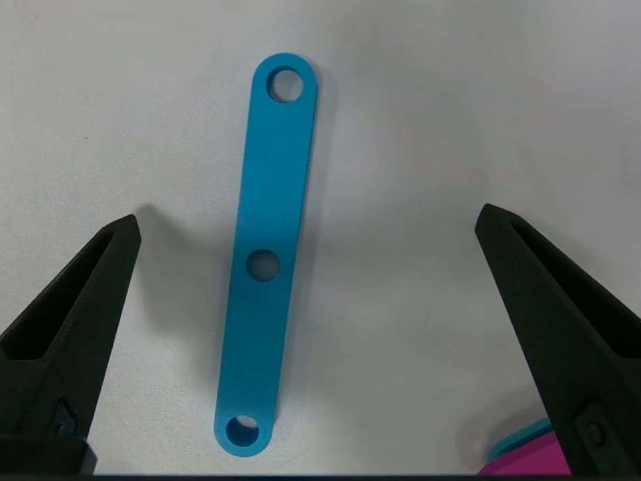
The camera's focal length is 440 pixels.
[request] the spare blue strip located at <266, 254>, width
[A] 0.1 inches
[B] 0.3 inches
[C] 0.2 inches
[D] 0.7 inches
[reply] D
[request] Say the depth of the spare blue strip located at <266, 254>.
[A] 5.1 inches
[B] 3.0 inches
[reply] A
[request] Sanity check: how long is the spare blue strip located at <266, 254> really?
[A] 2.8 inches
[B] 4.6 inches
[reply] B
